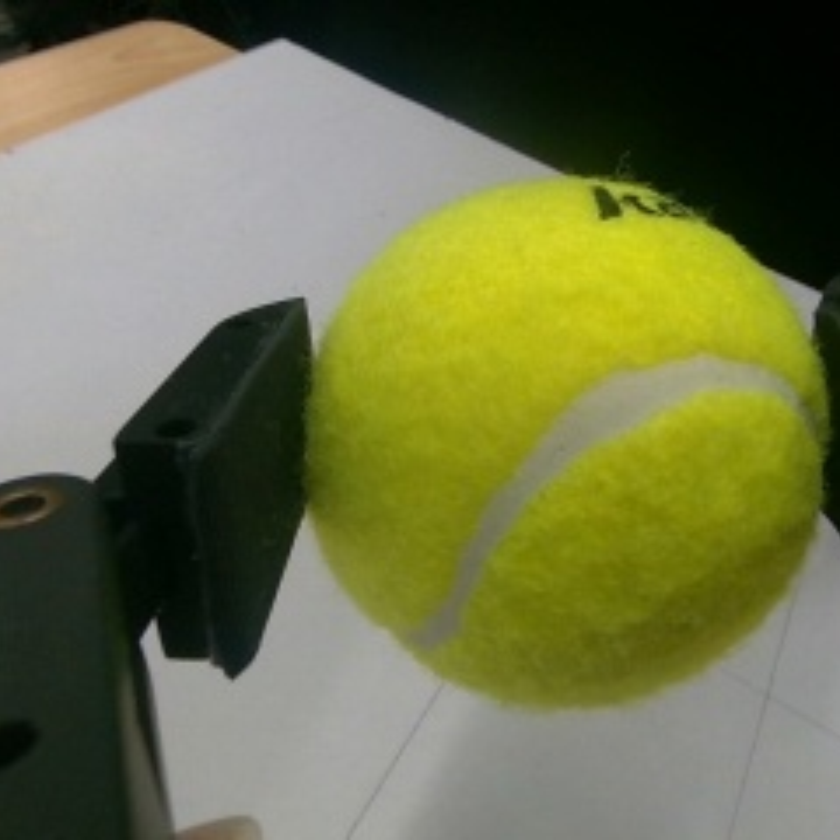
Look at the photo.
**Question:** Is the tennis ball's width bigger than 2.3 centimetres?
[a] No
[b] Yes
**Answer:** [b]

